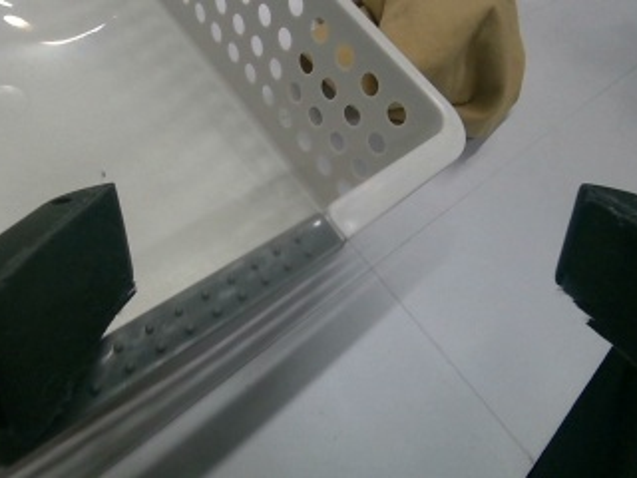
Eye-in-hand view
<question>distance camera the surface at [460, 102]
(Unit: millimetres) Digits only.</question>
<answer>240</answer>
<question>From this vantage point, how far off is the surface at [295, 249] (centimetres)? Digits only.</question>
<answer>10.0</answer>
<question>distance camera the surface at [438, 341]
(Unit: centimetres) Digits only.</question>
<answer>19.6</answer>
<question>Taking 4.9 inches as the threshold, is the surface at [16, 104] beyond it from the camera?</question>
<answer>yes</answer>
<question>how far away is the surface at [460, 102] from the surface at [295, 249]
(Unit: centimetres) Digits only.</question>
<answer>18.1</answer>
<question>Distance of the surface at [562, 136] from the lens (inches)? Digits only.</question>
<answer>11.8</answer>
